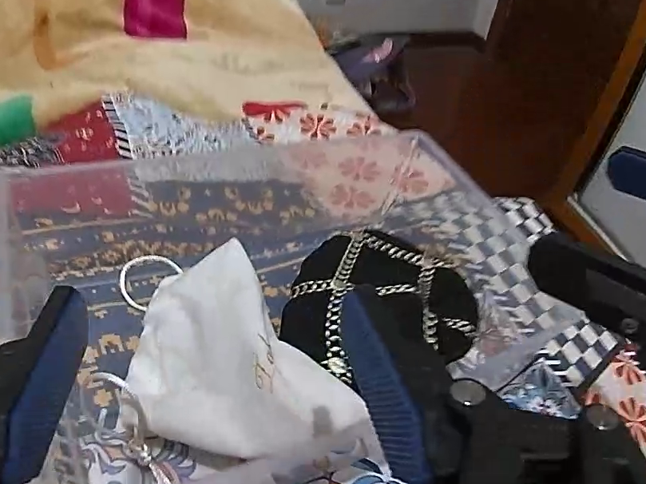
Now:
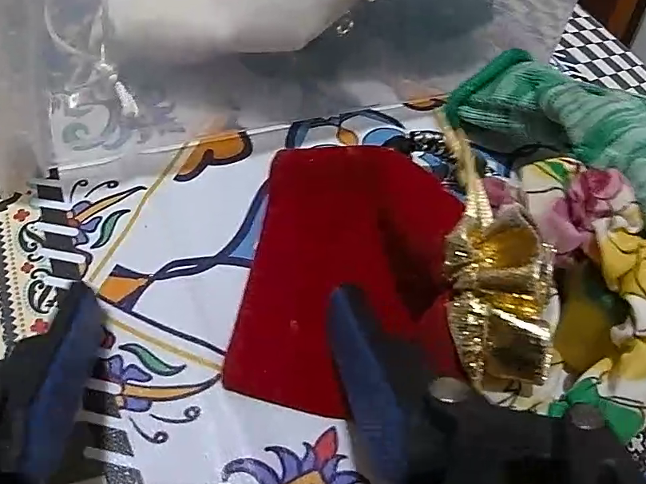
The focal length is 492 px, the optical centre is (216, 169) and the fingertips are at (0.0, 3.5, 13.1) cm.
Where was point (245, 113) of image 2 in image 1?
[253, 467]
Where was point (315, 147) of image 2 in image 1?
out of view
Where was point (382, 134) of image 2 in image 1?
out of view
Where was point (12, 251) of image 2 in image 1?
out of view
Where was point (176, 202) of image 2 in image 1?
out of view
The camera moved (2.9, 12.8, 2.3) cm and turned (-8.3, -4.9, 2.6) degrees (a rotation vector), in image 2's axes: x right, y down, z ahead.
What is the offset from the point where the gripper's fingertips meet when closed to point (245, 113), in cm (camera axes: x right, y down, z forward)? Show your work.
Match in image 1: (253, 467)
Lens distortion: too large to triangulate
Depth by eye: about 16.8 cm
Right of the camera = (x - centre x) * depth / focal length = (245 - 216) * 16.8 / 492 = 1.0 cm
Down from the camera = (y - centre y) * depth / focal length = (113 - 169) * 16.8 / 492 = -1.9 cm
Offset = (right, down, depth) - fingertips = (1.0, -1.9, 16.8) - (0.0, 3.5, 13.1) = (1.0, -5.4, 3.7) cm
Between the fingers? no
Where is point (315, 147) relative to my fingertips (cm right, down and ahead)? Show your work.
Match in image 1: out of view, so can't triangulate
Depth by eye: about 15.7 cm
Right of the camera = (x - centre x) * depth / focal length = (315 - 216) * 15.7 / 492 = 3.2 cm
Down from the camera = (y - centre y) * depth / focal length = (147 - 169) * 15.7 / 492 = -0.7 cm
Offset = (right, down, depth) - fingertips = (3.2, -0.7, 15.7) - (0.0, 3.5, 13.1) = (3.2, -4.2, 2.6) cm
Between the fingers? no
